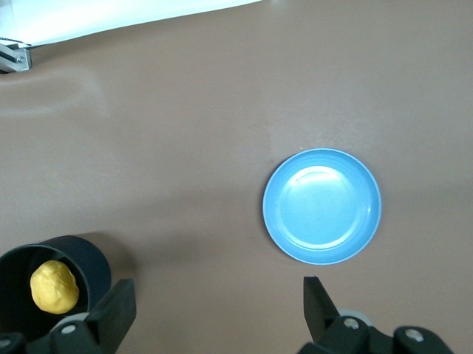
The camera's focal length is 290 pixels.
- Please tell me the depth of the light-blue plate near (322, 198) as seen from the camera.
(A) 115.1 centimeters (B) 175.2 centimeters (C) 75.7 centimeters (D) 49.7 centimeters
- D
- Please tell me the depth of the bumpy yellow potato as seen from the camera.
(A) 66.3 centimeters (B) 94.3 centimeters (C) 32.8 centimeters (D) 46.7 centimeters
- D
- Quick one: lateral offset from the jaws to the bumpy yellow potato?
(A) 28.8 centimeters to the right (B) 28.8 centimeters to the left
- B
- What left-right shift would put the TCP in line with the light-blue plate?
(A) 16.1 centimeters to the left (B) 16.1 centimeters to the right
- B
